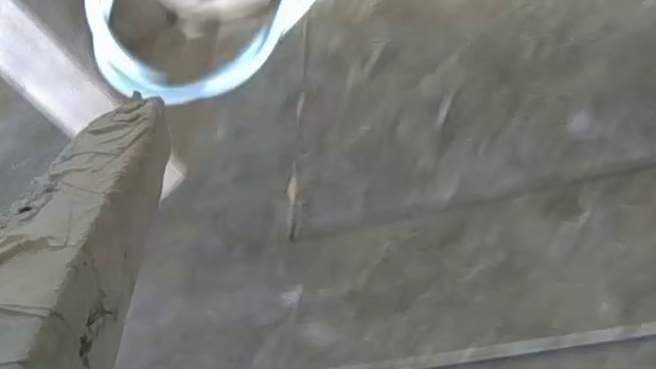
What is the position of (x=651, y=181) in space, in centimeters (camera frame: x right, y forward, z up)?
(15.8, 32.3, 0.1)

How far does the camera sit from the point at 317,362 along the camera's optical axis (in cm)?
34.2

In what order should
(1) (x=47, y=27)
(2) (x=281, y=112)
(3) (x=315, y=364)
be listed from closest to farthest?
(1) (x=47, y=27), (3) (x=315, y=364), (2) (x=281, y=112)

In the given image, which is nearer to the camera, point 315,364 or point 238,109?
point 315,364

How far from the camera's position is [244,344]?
366mm

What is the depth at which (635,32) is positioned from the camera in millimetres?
378

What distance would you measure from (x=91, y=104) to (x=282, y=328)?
15.0 centimetres

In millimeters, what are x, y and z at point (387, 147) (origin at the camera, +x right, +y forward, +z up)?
(36, 404, 22)

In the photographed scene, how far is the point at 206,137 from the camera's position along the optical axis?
1.567ft

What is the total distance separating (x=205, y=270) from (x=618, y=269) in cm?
22.9

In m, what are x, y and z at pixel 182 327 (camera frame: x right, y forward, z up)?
(-0.081, 0.390, -0.080)

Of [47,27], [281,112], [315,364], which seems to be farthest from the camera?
[281,112]

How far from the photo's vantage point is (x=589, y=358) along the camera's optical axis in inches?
11.37

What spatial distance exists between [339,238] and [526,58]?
15.5 centimetres

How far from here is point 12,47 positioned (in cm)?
26.3

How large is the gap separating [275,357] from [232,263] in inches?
2.77

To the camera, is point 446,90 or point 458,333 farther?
point 446,90

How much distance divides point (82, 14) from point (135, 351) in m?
0.196

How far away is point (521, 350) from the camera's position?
0.996 ft

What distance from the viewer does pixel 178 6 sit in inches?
13.85

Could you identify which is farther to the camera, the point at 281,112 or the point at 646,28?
the point at 281,112

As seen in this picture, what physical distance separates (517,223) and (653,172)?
71 mm

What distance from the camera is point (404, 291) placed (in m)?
0.345
